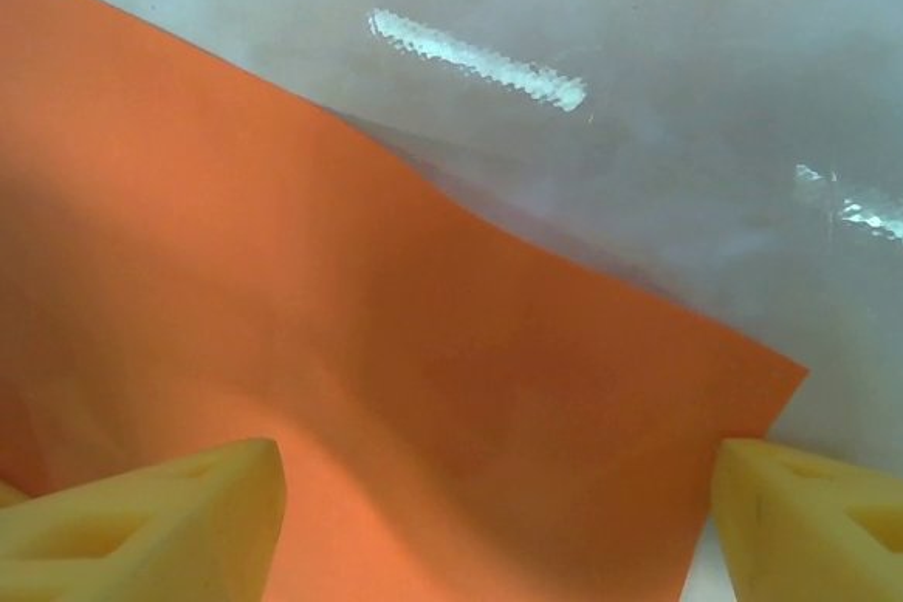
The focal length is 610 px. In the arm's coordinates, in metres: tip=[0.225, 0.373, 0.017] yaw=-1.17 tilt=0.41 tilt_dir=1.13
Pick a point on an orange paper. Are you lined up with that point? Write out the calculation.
Orange paper: at (501, 420)
Where the gripper would land: (514, 440)
Gap right in the image: about -0.003 m
Gap up in the image: about 0.003 m
Image right, in the arm's axes = (cos(yaw), sin(yaw)) = (cos(-1.17), sin(-1.17)) = (0.390, -0.921)
Image up, in the arm's axes = (-sin(yaw), cos(yaw)) = (0.921, 0.390)
Move = gap right * image right + gap up * image up = -0.003 * (0.390, -0.921) + 0.003 * (0.921, 0.390) = (0.002, 0.004) m
New position = tip + move = (0.225, 0.373) + (0.002, 0.004) = (0.227, 0.377) m
Length of the move = sqrt(0.002^2 + 0.004^2) = 0.004 m
Lined up (within 0.02 m)? 0.004 < 0.02, so yes
